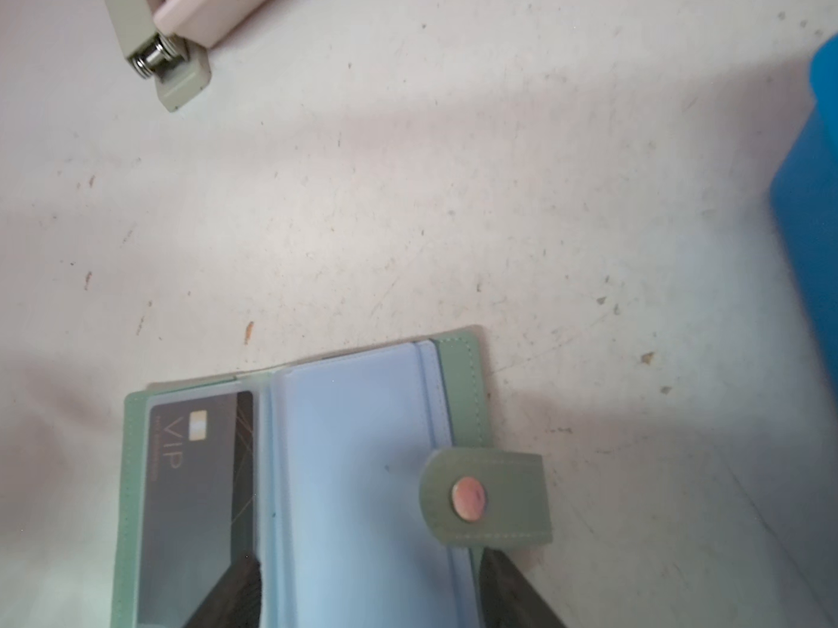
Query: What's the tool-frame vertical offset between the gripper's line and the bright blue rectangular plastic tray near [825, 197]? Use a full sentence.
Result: For the arm to point straight at the bright blue rectangular plastic tray, its up/down shift in the gripper's own frame is 7.5 cm up.
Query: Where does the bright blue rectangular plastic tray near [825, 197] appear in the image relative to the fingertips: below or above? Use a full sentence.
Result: In the image, the bright blue rectangular plastic tray near [825, 197] is above the fingertips.
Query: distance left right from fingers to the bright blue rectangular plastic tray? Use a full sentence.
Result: The sideways correction needed to align the end effector with the bright blue rectangular plastic tray is 10.0 cm right.
